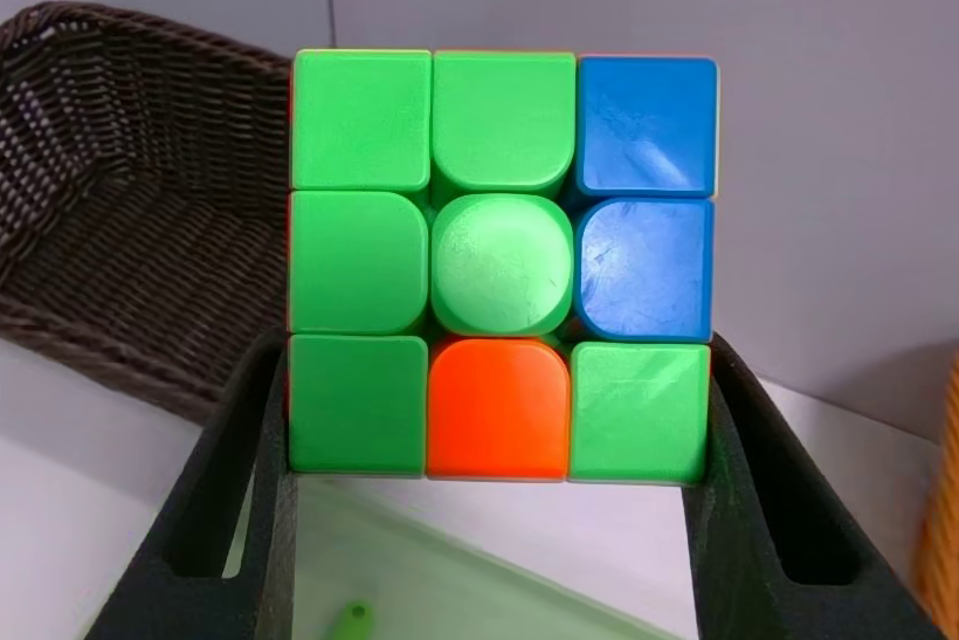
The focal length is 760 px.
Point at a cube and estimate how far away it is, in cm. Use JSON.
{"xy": [639, 420], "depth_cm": 10.7}
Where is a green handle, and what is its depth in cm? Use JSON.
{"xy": [347, 637], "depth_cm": 31.7}
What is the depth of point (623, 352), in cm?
10.7
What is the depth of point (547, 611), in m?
0.336
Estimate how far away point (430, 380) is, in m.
0.109
